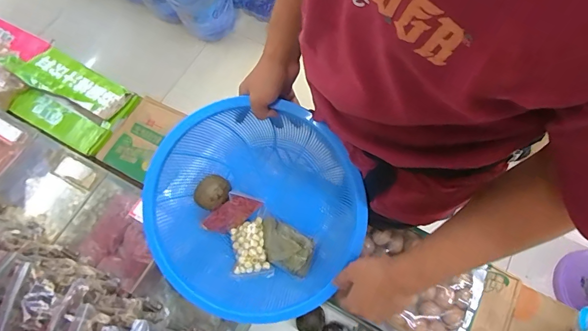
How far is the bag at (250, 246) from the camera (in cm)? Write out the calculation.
Edge pixels: (246, 221), (256, 273)
Physical span ≈ 9.5 cm
Apparent span = √((256 - 246)² + (273 - 221)²) = 53 px
Focal length ≈ 360 px
Depth = focal length · physical span / apparent span = 360 · 9.5 / 53 = 64.5 cm
